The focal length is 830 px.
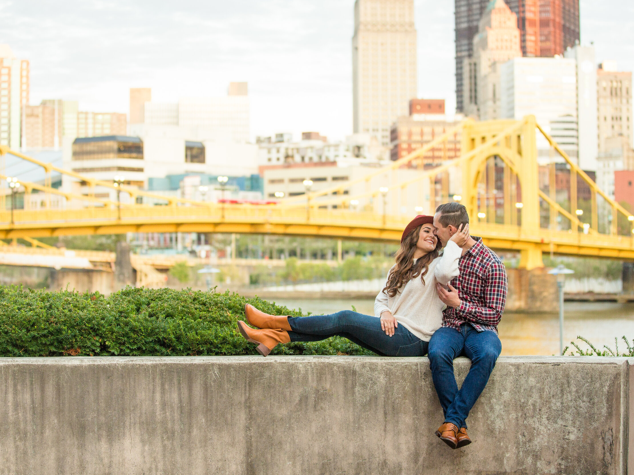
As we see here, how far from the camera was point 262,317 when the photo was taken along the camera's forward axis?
487cm

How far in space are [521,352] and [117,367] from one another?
22.1 metres

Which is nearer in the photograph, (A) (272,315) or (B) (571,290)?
(A) (272,315)

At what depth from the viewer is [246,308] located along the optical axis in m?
4.90

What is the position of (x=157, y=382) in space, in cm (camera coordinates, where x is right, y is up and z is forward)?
(-89, -81, 459)

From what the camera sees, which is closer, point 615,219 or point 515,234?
point 515,234

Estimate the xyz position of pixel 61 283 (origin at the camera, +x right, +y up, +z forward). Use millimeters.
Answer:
(-18040, -3266, 58198)

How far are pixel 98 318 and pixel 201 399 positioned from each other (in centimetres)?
85

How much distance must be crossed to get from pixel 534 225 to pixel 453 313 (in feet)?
146

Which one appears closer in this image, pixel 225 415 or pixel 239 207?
pixel 225 415

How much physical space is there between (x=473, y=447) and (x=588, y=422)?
667 mm

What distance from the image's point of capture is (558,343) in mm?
28129

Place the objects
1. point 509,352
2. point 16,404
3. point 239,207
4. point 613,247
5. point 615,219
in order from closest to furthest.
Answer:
point 16,404 < point 509,352 < point 239,207 < point 613,247 < point 615,219

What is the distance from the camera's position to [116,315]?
16.3 ft

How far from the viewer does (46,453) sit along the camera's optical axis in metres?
4.59

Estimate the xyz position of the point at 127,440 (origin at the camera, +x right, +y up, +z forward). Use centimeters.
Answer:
(-106, -114, 461)

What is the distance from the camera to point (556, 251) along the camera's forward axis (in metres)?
48.1

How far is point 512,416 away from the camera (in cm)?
470

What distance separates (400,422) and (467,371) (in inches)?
18.6

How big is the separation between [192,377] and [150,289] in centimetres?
180

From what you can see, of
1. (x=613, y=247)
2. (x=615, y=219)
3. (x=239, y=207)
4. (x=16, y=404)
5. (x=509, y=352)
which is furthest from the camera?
(x=615, y=219)

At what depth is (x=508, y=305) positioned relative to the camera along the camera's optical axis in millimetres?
44977

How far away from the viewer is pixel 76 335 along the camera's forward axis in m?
4.87
